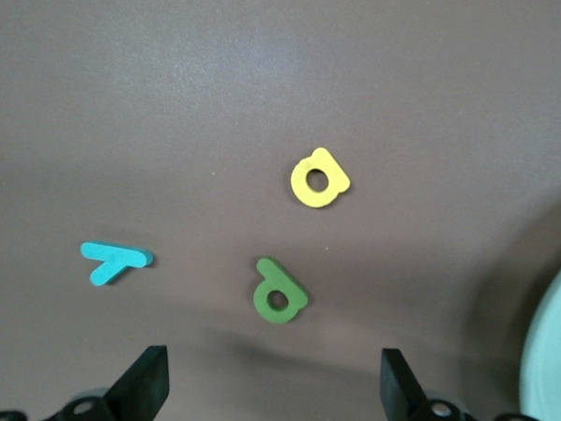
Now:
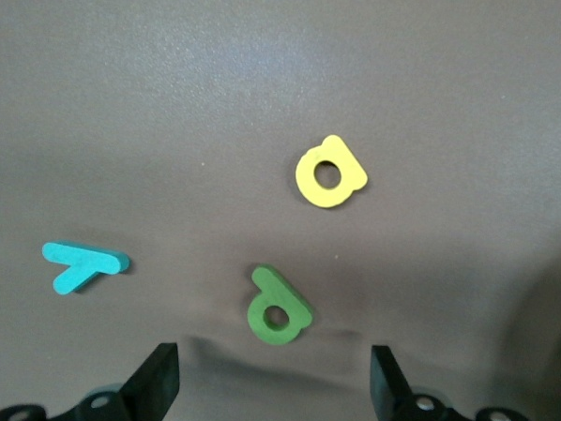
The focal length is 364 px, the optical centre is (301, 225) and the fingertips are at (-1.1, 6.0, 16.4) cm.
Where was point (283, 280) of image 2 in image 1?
[283, 269]
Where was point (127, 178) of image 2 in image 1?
[149, 187]
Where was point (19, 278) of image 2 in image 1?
[60, 273]
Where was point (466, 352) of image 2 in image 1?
[437, 328]
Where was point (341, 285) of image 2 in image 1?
[331, 272]
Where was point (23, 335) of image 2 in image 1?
[65, 321]
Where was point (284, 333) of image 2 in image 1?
[284, 313]
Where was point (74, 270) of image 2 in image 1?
[107, 265]
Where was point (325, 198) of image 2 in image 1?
[315, 199]
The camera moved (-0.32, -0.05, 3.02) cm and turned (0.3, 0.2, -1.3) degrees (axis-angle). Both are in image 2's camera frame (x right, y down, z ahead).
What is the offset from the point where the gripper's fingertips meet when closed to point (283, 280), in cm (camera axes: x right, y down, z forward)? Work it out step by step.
In image 1: (283, 269)
Lens distortion: small
Corrected for the turn = (283, 269) rotated by (-0.3, -0.2, 1.3) degrees = (281, 271)
Disparity in y = 271 - 280 = -9 px, too small to triangulate
Depth: about 15.6 cm
Right of the camera = (x - centre x) * depth / focal length = (283 - 301) * 15.6 / 364 = -0.8 cm
Down from the camera = (y - centre y) * depth / focal length = (280 - 225) * 15.6 / 364 = 2.4 cm
From the fingertips = (right, down, depth) - fingertips = (-0.8, 2.4, 15.6) - (-1.1, 6.0, 16.4) = (0.3, -3.6, -0.8) cm
Between the fingers? no
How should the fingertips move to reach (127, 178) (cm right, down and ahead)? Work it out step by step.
In image 1: (149, 187)
Lens distortion: small
Corrected for the turn = (149, 187) rotated by (-0.3, -0.2, 1.3) degrees = (148, 185)
Disparity in x = 148 - 127 = 21 px
Pixels from centre = 148 - 301 = -153 px
Depth = (focal length * move right - pixels from centre * move ahead) / disparity = (364 * (-0.32) - (-153) * 3.02) / 21 = (-116.48 - (-462.06)) / 21 = 345.58 / 21 = 16.5 cm
Right of the camera = (x - centre x) * depth / focal length = (127 - 301) * 16.5 / 364 = -7.9 cm
Down from the camera = (y - centre y) * depth / focal length = (178 - 225) * 16.5 / 364 = -2.1 cm
From the fingertips = (right, down, depth) - fingertips = (-7.9, -2.1, 16.5) - (-1.1, 6.0, 16.4) = (-6.8, -8.1, 0.1) cm
Between the fingers? no
